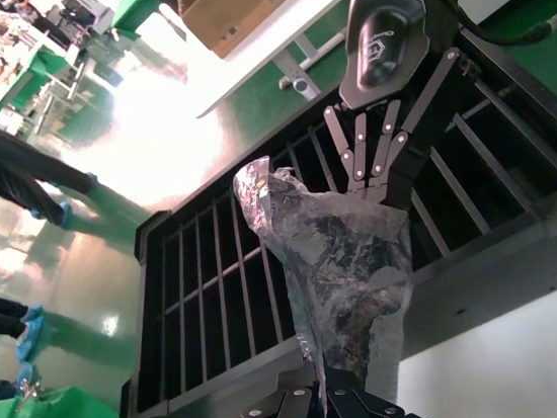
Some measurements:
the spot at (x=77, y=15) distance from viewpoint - 633.9 cm
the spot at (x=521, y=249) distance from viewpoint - 32.3 cm
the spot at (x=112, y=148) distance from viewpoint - 372.9 cm
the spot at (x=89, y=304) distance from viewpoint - 254.1 cm
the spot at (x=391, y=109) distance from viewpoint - 24.6 cm
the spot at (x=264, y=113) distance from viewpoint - 235.5 cm
